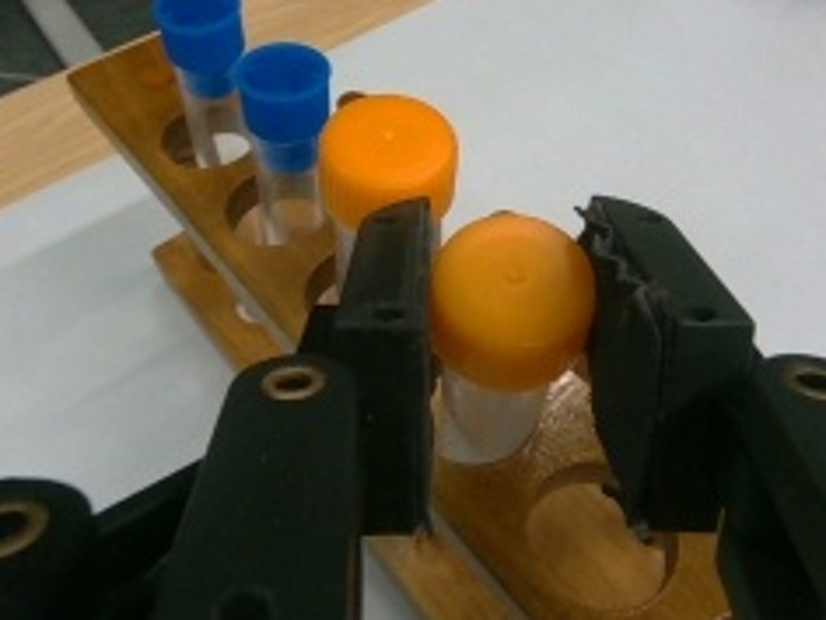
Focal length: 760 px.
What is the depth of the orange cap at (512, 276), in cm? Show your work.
Actual size ≈ 2.0 cm
Opposite edges: (512, 215), (512, 390)
Size in pixels = 390 − 215 = 175 px
Depth = focal length × actual size ÷ size in pixels = 760 × 2.0 ÷ 175 = 8.7 cm
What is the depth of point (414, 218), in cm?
9.3
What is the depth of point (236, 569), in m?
0.05
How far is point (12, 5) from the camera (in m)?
1.51
